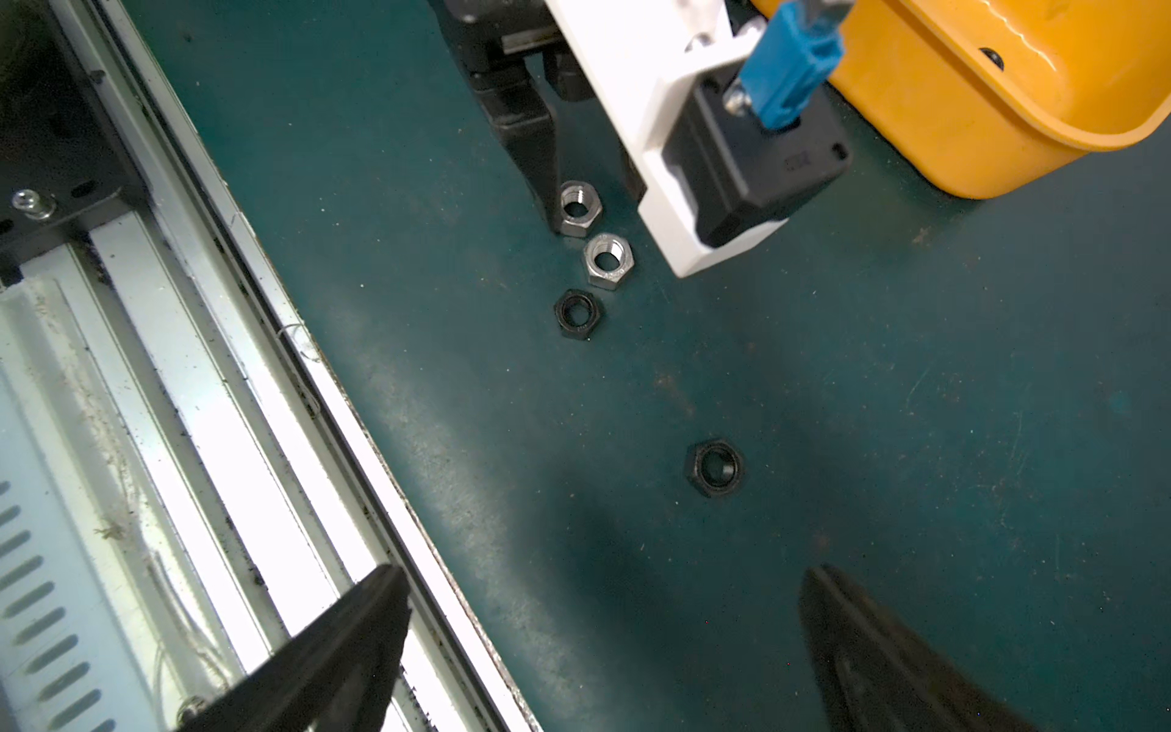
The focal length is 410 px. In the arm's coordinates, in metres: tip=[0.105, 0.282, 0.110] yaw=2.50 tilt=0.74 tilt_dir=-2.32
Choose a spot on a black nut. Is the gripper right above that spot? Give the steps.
Black nut: at (713, 468)
Spot straight below the gripper: (579, 536)
Gap right in the picture: about 0.066 m
Gap up in the picture: about 0.029 m
Picture right, in the arm's axes = (cos(yaw), sin(yaw)) = (cos(2.50), sin(2.50)) = (-0.801, 0.598)
Picture up, in the arm's axes = (-sin(yaw), cos(yaw)) = (-0.598, -0.801)
Move = gap right * picture right + gap up * picture up = 0.066 * (-0.801, 0.598) + 0.029 * (-0.598, -0.801) = (-0.070, 0.016) m
New position = tip + move = (0.105, 0.282) + (-0.070, 0.016) = (0.035, 0.298) m
Length of the move = sqrt((-0.070)^2 + 0.016^2) = 0.072 m
Lined up (within 0.02 m)? 0.072 >= 0.02, so no
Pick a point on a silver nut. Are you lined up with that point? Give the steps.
Silver nut: at (612, 245)
Spot straight below the gripper: (579, 536)
Gap right in the picture: about 0.014 m
Gap up in the picture: about 0.135 m
Picture right, in the arm's axes = (cos(yaw), sin(yaw)) = (cos(2.50), sin(2.50)) = (-0.801, 0.598)
Picture up, in the arm's axes = (-sin(yaw), cos(yaw)) = (-0.598, -0.801)
Move = gap right * picture right + gap up * picture up = 0.014 * (-0.801, 0.598) + 0.135 * (-0.598, -0.801) = (-0.092, -0.100) m
New position = tip + move = (0.105, 0.282) + (-0.092, -0.100) = (0.013, 0.182) m
Length of the move = sqrt((-0.092)^2 + (-0.100)^2) = 0.136 m
Lined up (within 0.02 m)? 0.136 >= 0.02, so no
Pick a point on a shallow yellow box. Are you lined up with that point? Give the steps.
Shallow yellow box: at (985, 128)
Spot straight below the gripper: (579, 536)
Gap right in the picture: about 0.206 m
Gap up in the picture: about 0.189 m
Picture right, in the arm's axes = (cos(yaw), sin(yaw)) = (cos(2.50), sin(2.50)) = (-0.801, 0.598)
Picture up, in the arm's axes = (-sin(yaw), cos(yaw)) = (-0.598, -0.801)
Move = gap right * picture right + gap up * picture up = 0.206 * (-0.801, 0.598) + 0.189 * (-0.598, -0.801) = (-0.278, -0.028) m
New position = tip + move = (0.105, 0.282) + (-0.278, -0.028) = (-0.173, 0.254) m
Length of the move = sqrt((-0.278)^2 + (-0.028)^2) = 0.279 m
Lined up (within 0.02 m)? 0.279 >= 0.02, so no
